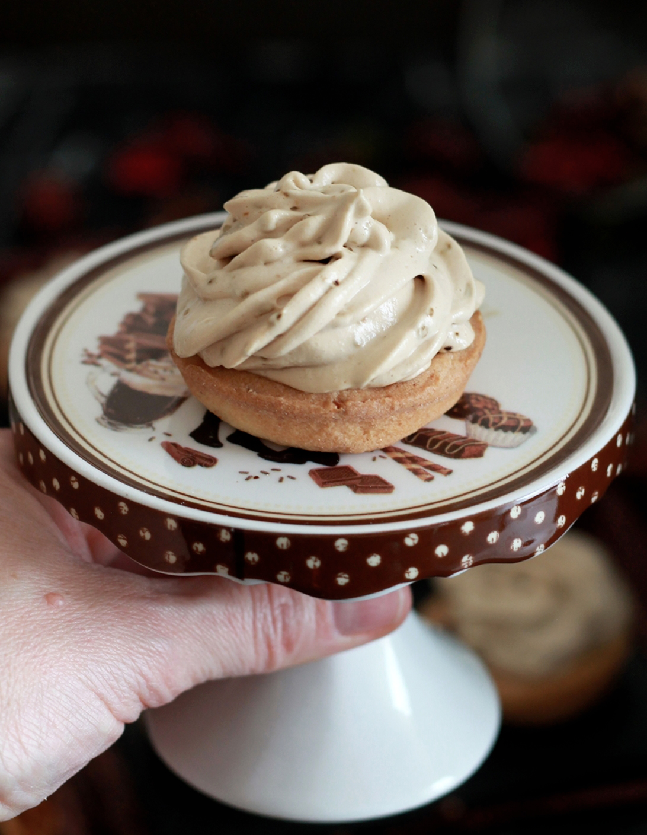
the blurred tartlet in background at (542, 626) span across:
7.6 cm.
the blurred tartlet in background at (542, 626) vs the tartlet at (333, 408) nearer:
The tartlet.
